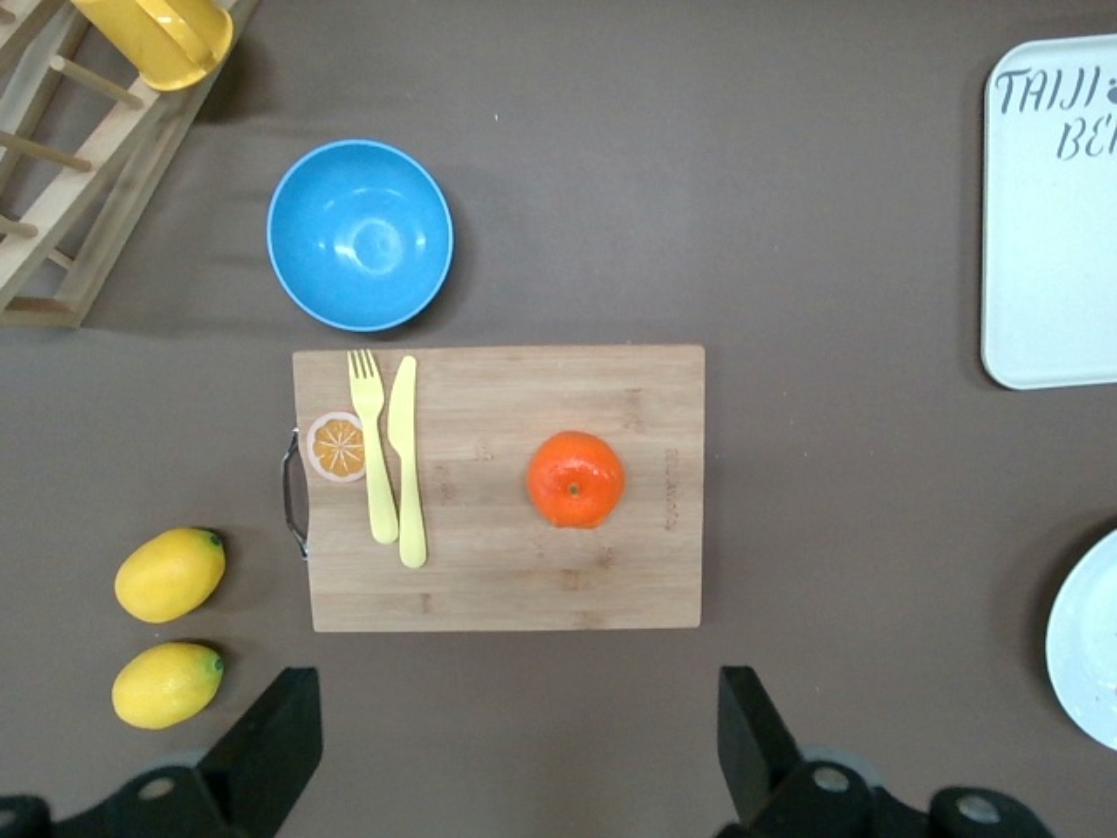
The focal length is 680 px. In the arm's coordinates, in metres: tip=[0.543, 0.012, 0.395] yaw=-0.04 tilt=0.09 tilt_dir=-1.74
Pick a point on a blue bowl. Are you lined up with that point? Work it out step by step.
Blue bowl: at (362, 233)
Spot straight below the gripper: (556, 417)
Error right in the image ~ -0.147 m
Error up in the image ~ 0.147 m
Image right, in the arm's axes = (cos(yaw), sin(yaw)) = (cos(-0.04), sin(-0.04)) = (0.999, -0.040)
Image up, in the arm's axes = (-sin(yaw), cos(yaw)) = (0.040, 0.999)
Move = error right * image right + error up * image up = -0.147 * (0.999, -0.040) + 0.147 * (0.040, 0.999) = (-0.141, 0.153) m
New position = tip + move = (0.543, 0.012) + (-0.141, 0.153) = (0.402, 0.165) m
Distance to move = sqrt((-0.141)**2 + 0.153**2) = 0.208 m
Lined up (within 0.02 m)? 0.208 >= 0.02, so no
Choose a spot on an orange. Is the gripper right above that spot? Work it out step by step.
Orange: at (575, 479)
Spot straight below the gripper: (556, 417)
Error right in the image ~ 0.013 m
Error up in the image ~ -0.035 m
Image right, in the arm's axes = (cos(yaw), sin(yaw)) = (cos(-0.04), sin(-0.04)) = (0.999, -0.040)
Image up, in the arm's axes = (-sin(yaw), cos(yaw)) = (0.040, 0.999)
Move = error right * image right + error up * image up = 0.013 * (0.999, -0.040) + (-0.035) * (0.040, 0.999) = (0.012, -0.035) m
New position = tip + move = (0.543, 0.012) + (0.012, -0.035) = (0.555, -0.023) m
Distance to move = sqrt(0.012**2 + (-0.035)**2) = 0.037 m
Lined up (within 0.02 m)? 0.037 >= 0.02, so no
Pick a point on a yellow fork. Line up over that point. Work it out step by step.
Yellow fork: at (369, 446)
Spot straight below the gripper: (556, 417)
Error right in the image ~ -0.150 m
Error up in the image ~ -0.018 m
Image right, in the arm's axes = (cos(yaw), sin(yaw)) = (cos(-0.04), sin(-0.04)) = (0.999, -0.040)
Image up, in the arm's axes = (-sin(yaw), cos(yaw)) = (0.040, 0.999)
Move = error right * image right + error up * image up = -0.150 * (0.999, -0.040) + (-0.018) * (0.040, 0.999) = (-0.151, -0.012) m
New position = tip + move = (0.543, 0.012) + (-0.151, -0.012) = (0.392, 0.000) m
Distance to move = sqrt((-0.151)**2 + (-0.012)**2) = 0.151 m
Lined up before moving (within 0.02 m)? 0.151 >= 0.02, so no
